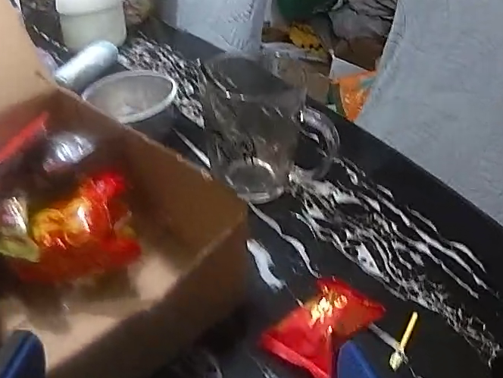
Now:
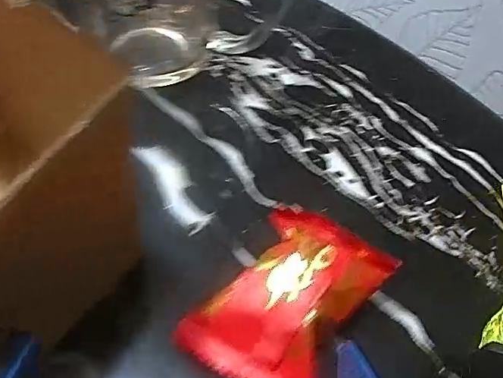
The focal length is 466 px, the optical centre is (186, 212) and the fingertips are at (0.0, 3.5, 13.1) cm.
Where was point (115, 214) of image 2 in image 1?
[233, 280]
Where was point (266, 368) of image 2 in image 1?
[306, 358]
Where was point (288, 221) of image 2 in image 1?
[325, 284]
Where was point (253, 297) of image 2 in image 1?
[302, 321]
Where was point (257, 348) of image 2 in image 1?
[302, 348]
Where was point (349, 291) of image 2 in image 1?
[354, 320]
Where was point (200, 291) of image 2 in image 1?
[274, 318]
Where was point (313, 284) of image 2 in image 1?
[332, 314]
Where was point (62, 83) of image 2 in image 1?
[212, 208]
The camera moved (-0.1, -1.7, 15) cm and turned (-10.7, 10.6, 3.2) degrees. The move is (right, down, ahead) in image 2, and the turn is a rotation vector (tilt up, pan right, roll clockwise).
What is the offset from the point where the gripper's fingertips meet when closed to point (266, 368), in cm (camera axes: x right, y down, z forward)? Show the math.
Match in image 1: (306, 358)
Lens distortion: large, but it mostly cancels out here
Without the rotation = (306, 358) rotated by (10.7, -10.6, -3.2) degrees = (219, 260)
Parallax in y = 260 − 368 = -108 px
Pixels from centre = 260 − 212 = 48 px
Depth = (focal length × move down − pixels from centre × move ahead) / parallax = (466 × (-1.7) − 48 × 15) / (-108) = (-792.2 − 720) / (-108) = -1512.2 / (-108) = 14.0 cm
Right of the camera ≈ 2.5 cm
Down from the camera ≈ 4.9 cm
Offset = (right, down, depth) − fingertips = (2.5, 4.9, 14.0) − (0.0, 3.5, 13.1) = (2.5, 1.4, 0.9) cm
Between the fingers? maybe
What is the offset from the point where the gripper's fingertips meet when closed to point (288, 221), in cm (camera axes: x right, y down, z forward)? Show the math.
Match in image 1: (325, 284)
Lens distortion: too large to triangulate
Estimated depth ≈ 17.3 cm
Right of the camera = (x − centre x) × depth / focal length = (288 − 186) × 17.3 / 466 = 3.8 cm
Down from the camera = (y − centre y) × depth / focal length = (221 − 212) × 17.3 / 466 = 0.3 cm
Offset = (right, down, depth) − fingertips = (3.8, 0.3, 17.3) − (0.0, 3.5, 13.1) = (3.8, -3.2, 4.2) cm
Between the fingers? no
